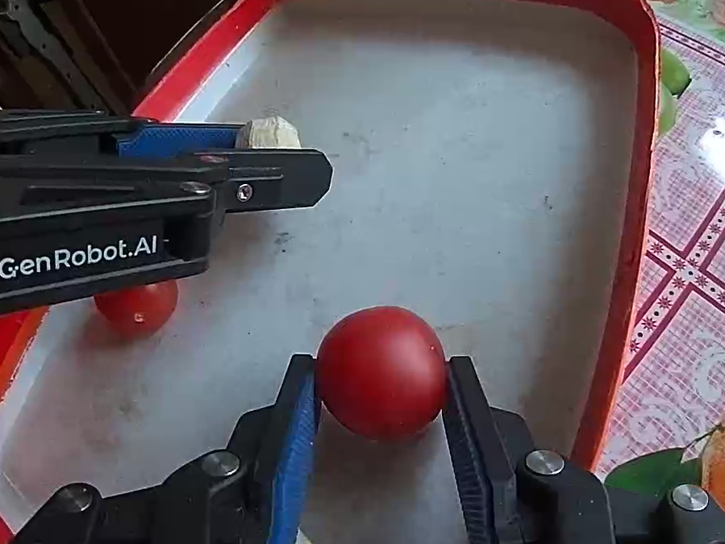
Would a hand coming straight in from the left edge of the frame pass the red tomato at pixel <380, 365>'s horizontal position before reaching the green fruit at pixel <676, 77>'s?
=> yes
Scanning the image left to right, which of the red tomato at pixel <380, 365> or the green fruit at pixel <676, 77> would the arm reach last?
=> the green fruit
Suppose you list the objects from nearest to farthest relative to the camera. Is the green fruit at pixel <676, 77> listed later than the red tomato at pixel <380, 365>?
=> yes
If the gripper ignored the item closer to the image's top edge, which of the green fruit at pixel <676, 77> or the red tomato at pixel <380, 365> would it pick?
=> the red tomato
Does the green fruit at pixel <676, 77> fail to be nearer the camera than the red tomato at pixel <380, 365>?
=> yes
